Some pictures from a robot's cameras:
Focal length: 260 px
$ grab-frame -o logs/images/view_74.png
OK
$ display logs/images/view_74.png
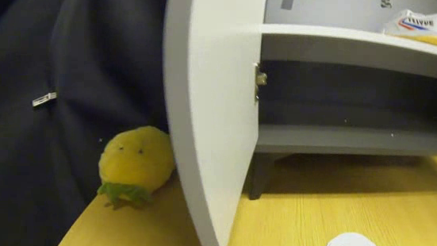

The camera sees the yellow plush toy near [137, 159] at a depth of 463 mm.
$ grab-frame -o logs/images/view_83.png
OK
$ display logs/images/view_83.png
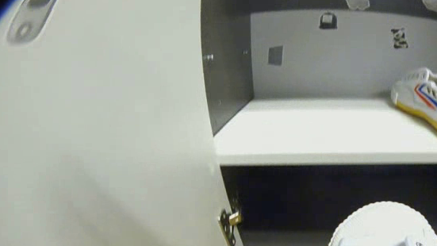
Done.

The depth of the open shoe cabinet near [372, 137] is 242 mm.
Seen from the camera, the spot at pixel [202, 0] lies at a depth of 263 mm.
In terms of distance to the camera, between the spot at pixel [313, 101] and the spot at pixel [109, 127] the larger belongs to the spot at pixel [313, 101].
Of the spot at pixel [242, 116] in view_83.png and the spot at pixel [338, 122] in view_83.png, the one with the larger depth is the spot at pixel [242, 116] in view_83.png.
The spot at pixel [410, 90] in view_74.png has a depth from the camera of 513 mm.
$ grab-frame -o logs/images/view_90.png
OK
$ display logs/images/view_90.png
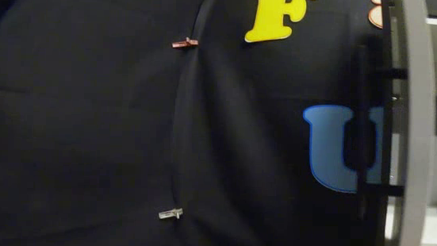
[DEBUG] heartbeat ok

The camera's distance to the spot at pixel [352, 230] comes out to 624 mm.
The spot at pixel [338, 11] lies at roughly 759 mm from the camera.
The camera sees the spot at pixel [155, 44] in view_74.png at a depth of 750 mm.
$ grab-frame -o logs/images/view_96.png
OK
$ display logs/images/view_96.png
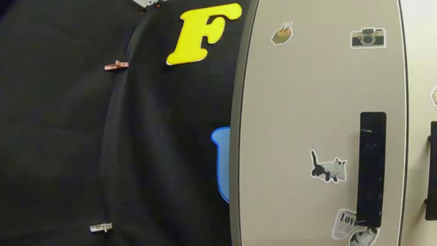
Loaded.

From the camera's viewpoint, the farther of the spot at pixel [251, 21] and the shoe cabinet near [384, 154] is the spot at pixel [251, 21].
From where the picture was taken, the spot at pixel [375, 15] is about 287 mm away.
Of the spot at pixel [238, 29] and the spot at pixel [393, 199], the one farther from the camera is the spot at pixel [238, 29].
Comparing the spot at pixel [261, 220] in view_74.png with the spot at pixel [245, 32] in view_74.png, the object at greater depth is the spot at pixel [261, 220] in view_74.png.
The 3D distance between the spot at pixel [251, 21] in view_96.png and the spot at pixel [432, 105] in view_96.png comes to 335 mm.
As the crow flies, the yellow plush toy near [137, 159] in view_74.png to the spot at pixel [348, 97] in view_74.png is 510 mm.
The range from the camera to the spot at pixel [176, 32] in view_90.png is 972 mm.
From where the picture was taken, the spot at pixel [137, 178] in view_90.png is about 809 mm away.
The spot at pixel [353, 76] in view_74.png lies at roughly 558 mm from the camera.
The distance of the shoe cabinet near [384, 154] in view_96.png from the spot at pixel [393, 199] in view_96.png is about 65 mm.
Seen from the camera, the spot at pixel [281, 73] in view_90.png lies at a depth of 835 mm.
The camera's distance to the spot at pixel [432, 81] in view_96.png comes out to 235 mm.
